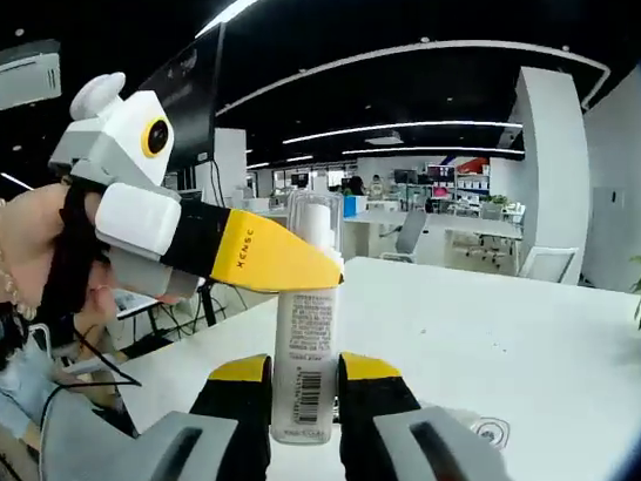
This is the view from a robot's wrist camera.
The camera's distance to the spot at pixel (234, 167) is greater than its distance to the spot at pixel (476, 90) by 68.1 in.
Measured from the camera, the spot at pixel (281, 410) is 3.3 in away.
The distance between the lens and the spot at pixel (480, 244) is 134.2 in.
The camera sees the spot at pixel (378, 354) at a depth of 19.4 in.
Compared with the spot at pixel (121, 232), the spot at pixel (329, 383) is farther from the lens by 1.1 in.
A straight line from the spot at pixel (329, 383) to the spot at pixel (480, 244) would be 165.9 in long.
